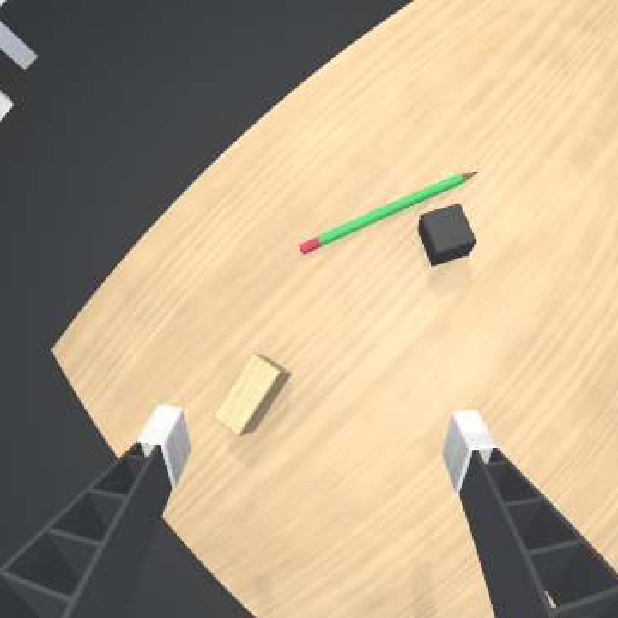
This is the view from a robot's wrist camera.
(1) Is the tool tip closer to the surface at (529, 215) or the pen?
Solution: the pen
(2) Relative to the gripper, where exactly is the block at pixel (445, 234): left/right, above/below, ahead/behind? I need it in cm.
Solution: right by 8 cm, then up by 5 cm, then forward by 13 cm
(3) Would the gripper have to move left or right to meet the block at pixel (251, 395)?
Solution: left
